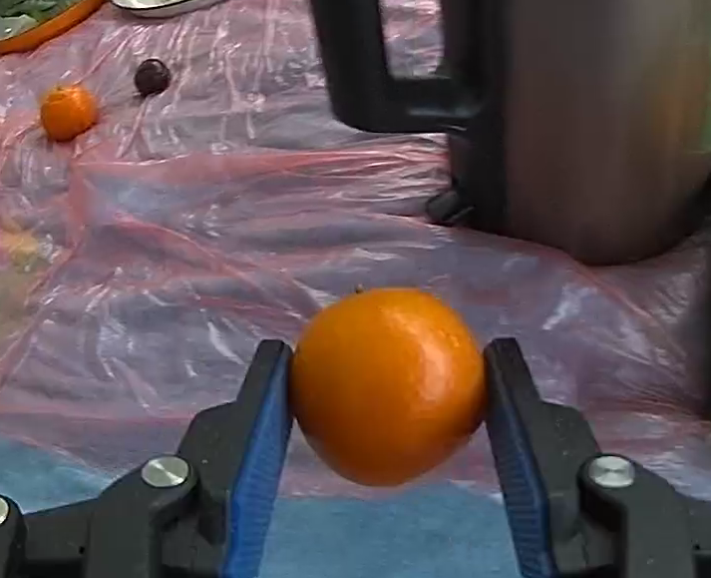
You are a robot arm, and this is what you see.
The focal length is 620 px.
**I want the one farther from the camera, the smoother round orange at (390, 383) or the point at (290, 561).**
The point at (290, 561).

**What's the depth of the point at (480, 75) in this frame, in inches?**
Roughly 8.9 in.

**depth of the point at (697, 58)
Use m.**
Roughly 0.190 m.

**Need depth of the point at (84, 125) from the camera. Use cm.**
Roughly 42.1 cm.

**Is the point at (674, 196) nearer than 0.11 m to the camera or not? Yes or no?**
No.

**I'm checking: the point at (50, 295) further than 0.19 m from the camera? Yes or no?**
Yes.

